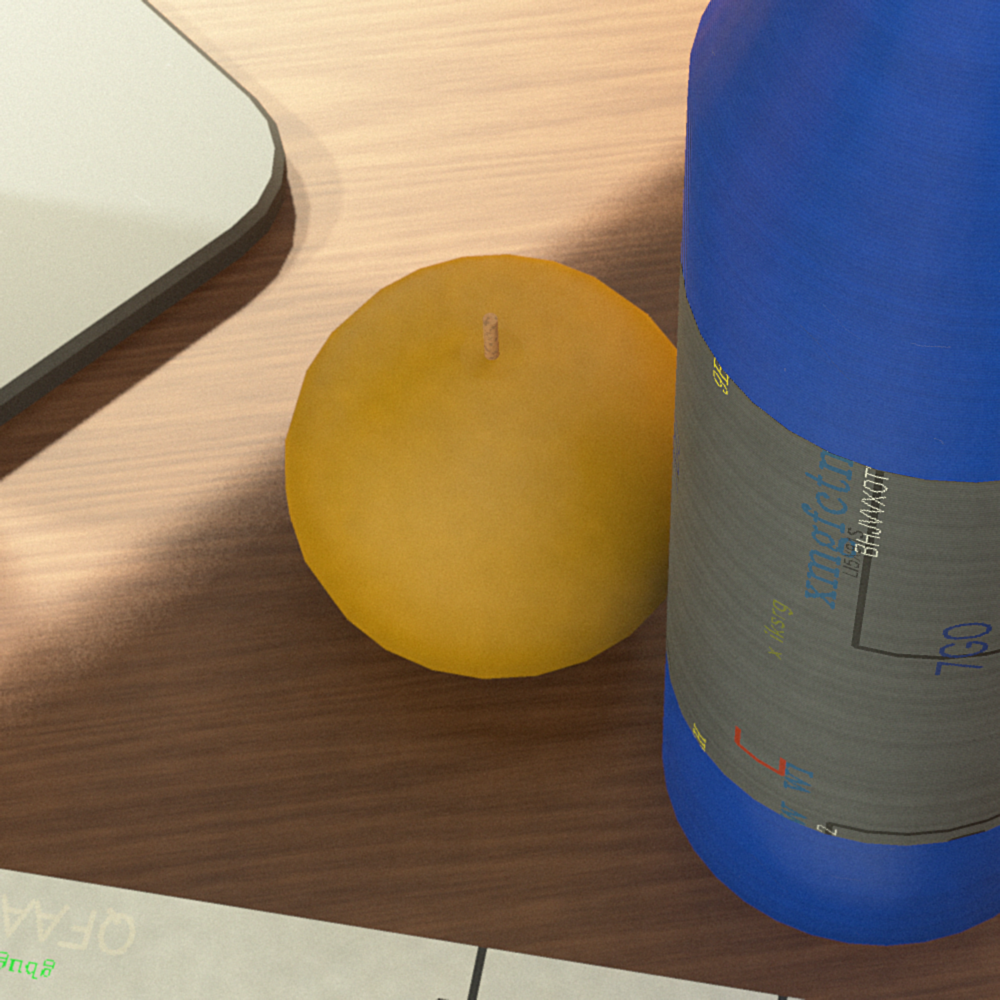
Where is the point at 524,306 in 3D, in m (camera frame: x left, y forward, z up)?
(-0.004, 0.525, 0.033)

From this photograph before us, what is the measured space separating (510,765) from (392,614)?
0.045 meters

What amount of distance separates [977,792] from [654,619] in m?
0.099

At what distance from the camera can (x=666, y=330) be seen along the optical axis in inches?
23.85

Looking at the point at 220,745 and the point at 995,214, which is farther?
the point at 220,745

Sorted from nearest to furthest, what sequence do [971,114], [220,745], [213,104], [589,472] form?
[971,114] < [589,472] < [220,745] < [213,104]

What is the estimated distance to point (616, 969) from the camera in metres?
0.533

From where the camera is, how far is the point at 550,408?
0.514 m

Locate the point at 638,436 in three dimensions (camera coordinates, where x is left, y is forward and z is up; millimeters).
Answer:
(-24, 519, 11)

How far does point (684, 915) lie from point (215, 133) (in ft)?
0.634

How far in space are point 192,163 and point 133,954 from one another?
169mm

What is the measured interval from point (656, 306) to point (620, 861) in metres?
0.122

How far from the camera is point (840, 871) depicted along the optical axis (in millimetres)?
512

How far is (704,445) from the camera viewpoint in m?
0.440

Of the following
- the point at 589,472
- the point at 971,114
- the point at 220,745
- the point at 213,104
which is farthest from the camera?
the point at 213,104

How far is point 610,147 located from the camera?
631mm

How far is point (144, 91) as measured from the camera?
2.065 ft

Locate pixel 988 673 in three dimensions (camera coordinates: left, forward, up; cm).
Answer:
(-7.2, 45.3, -2.6)

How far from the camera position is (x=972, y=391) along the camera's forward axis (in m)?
0.389

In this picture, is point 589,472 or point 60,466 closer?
point 589,472

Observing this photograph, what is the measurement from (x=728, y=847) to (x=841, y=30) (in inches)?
7.87

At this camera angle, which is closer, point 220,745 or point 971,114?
point 971,114

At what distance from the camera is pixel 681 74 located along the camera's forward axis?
0.641m
